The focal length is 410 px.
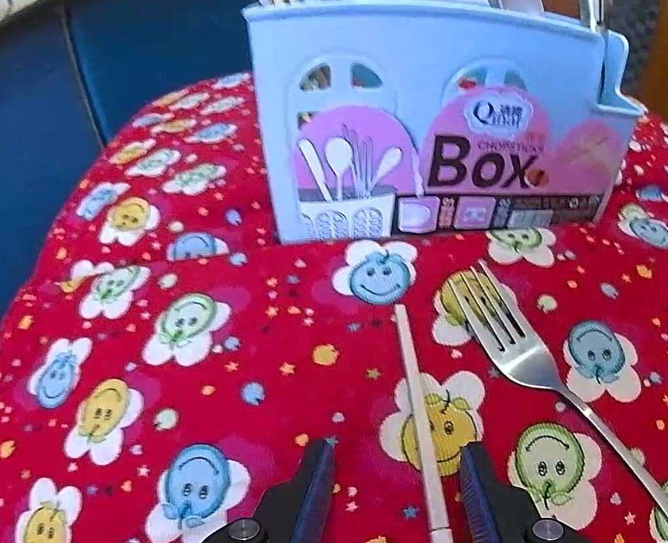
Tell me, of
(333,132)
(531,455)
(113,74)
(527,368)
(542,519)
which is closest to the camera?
(542,519)

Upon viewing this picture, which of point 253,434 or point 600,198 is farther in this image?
point 600,198

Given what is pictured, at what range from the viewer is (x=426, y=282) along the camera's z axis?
0.17 metres

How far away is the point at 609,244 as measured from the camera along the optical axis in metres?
0.18

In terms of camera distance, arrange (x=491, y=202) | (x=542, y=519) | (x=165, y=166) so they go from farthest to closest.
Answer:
(x=165, y=166)
(x=491, y=202)
(x=542, y=519)

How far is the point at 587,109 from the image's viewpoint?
0.15 metres

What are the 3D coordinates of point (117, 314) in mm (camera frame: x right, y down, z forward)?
(-107, 16, 181)

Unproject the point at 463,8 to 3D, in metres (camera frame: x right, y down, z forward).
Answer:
(0.042, -0.101, 0.125)

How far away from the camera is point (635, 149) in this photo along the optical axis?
0.25 metres

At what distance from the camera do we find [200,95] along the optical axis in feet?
1.31

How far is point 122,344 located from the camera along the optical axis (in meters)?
0.17

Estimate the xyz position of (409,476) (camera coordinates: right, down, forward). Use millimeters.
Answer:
(22, 64, 114)

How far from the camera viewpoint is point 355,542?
0.333 ft

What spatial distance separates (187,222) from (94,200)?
8.7 centimetres

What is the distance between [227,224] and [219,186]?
0.03 meters

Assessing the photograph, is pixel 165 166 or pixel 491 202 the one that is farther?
pixel 165 166

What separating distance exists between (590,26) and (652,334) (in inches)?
6.93

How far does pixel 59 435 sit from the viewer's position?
5.41 inches

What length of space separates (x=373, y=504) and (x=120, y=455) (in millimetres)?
97

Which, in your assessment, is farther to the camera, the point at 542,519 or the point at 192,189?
the point at 192,189

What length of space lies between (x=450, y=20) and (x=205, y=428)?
17.3 cm

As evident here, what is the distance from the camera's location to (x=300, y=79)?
0.15 metres

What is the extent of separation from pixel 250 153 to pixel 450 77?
164mm
